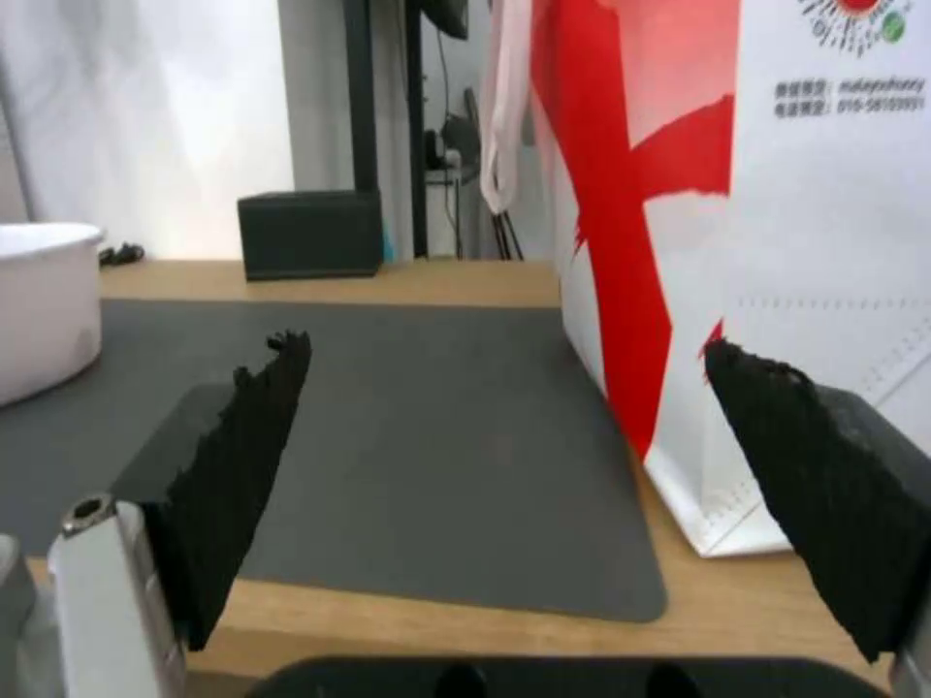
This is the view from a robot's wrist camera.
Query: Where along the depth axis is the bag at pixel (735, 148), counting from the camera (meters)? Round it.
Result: 0.20
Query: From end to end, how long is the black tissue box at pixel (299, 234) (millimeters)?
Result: 211
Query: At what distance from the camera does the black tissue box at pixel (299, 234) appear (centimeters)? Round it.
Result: 72
